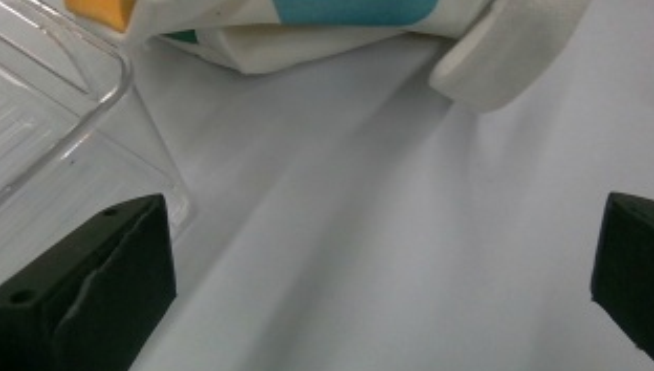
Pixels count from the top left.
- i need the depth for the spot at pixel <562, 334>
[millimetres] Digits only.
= 164
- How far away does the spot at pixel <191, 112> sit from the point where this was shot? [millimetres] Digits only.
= 201
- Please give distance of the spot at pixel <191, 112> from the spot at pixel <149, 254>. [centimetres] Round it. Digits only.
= 13
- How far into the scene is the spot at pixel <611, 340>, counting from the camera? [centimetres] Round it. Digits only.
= 16
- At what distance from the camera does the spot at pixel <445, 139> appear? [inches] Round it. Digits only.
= 8
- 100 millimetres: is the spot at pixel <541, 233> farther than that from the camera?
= Yes.
